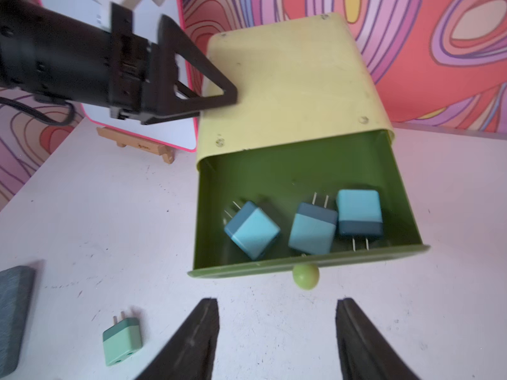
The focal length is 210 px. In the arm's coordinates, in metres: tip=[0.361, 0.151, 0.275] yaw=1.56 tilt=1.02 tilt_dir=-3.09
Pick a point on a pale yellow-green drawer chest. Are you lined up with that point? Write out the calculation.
Pale yellow-green drawer chest: at (290, 85)
Where the gripper would land, going straight down: (299, 325)
Error right in the picture: about 0.002 m
Error up in the picture: about 0.205 m
Picture right, in the arm's axes = (cos(yaw), sin(yaw)) = (cos(1.56), sin(1.56)) = (0.011, 1.000)
Picture up, in the arm's axes = (-sin(yaw), cos(yaw)) = (-1.000, 0.011)
Move = error right * picture right + error up * picture up = 0.002 * (0.011, 1.000) + 0.205 * (-1.000, 0.011) = (-0.205, 0.004) m
New position = tip + move = (0.361, 0.151) + (-0.205, 0.004) = (0.156, 0.155) m
Distance to move = sqrt((-0.205)^2 + 0.004^2) = 0.205 m
Lined up (within 0.02 m)? 0.205 >= 0.02, so no
